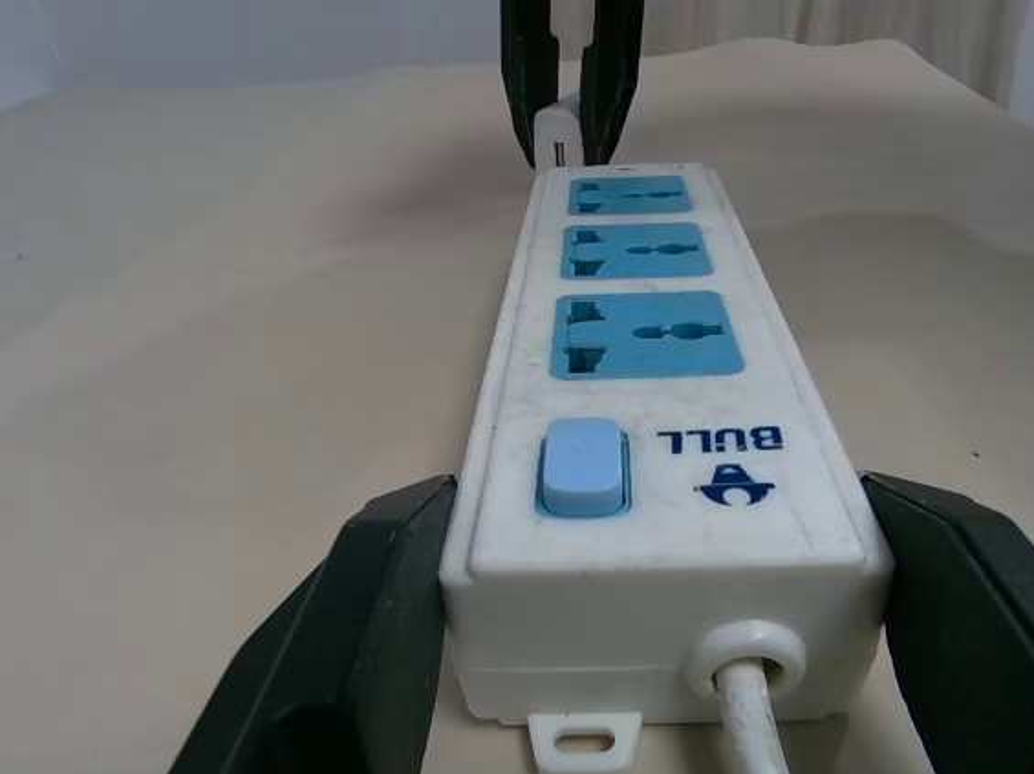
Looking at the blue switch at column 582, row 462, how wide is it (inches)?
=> approximately 0.4 inches
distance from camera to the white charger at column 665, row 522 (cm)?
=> approximately 9.1 centimeters
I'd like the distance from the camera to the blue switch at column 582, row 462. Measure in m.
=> approximately 0.096 meters
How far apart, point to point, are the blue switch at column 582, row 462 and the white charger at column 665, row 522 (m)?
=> approximately 0.014 meters
